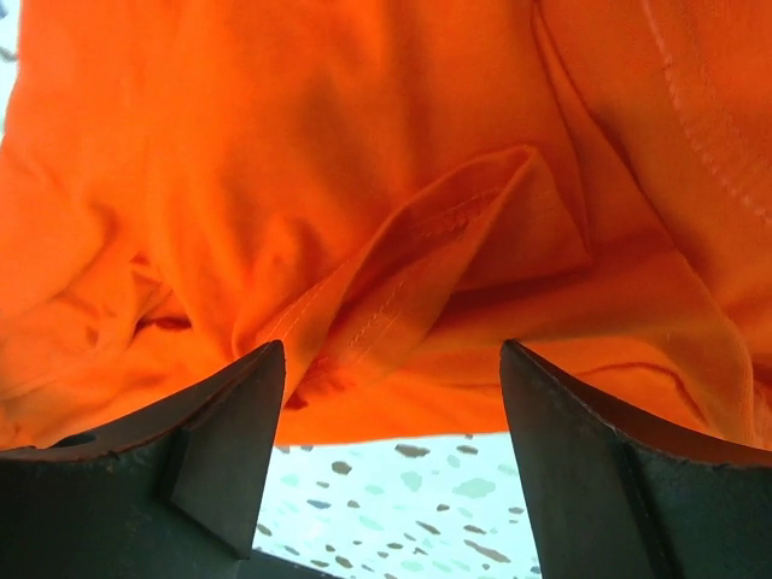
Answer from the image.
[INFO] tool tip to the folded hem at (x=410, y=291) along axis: 0.9 in.
